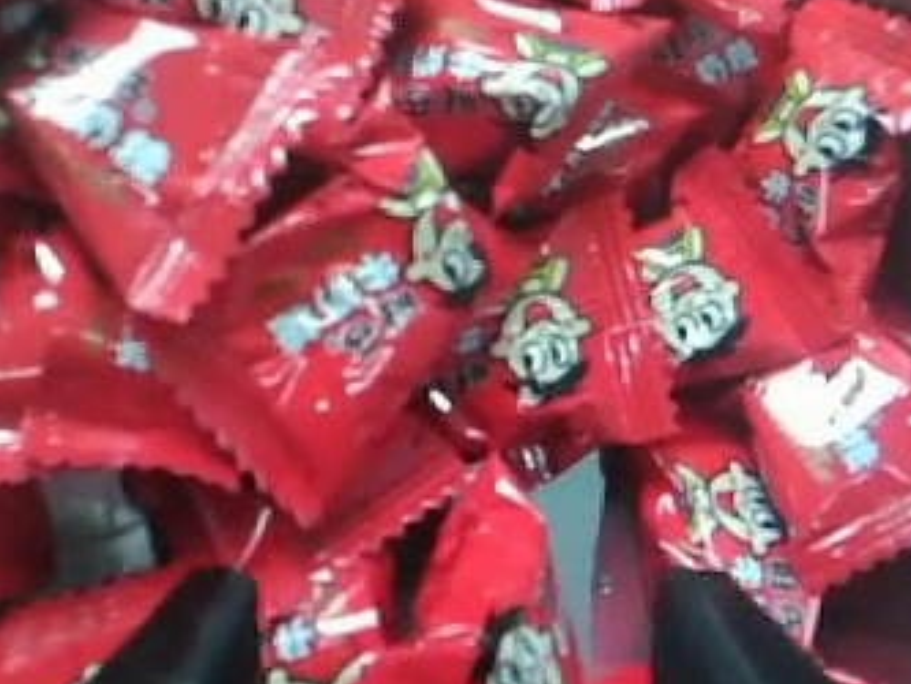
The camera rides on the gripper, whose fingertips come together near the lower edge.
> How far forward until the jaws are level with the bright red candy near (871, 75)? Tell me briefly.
Roughly 6.1 centimeters ahead of the tips.
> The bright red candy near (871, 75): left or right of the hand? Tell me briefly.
Pretty sure it's right.
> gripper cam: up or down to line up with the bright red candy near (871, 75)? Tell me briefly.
Move the hand up.
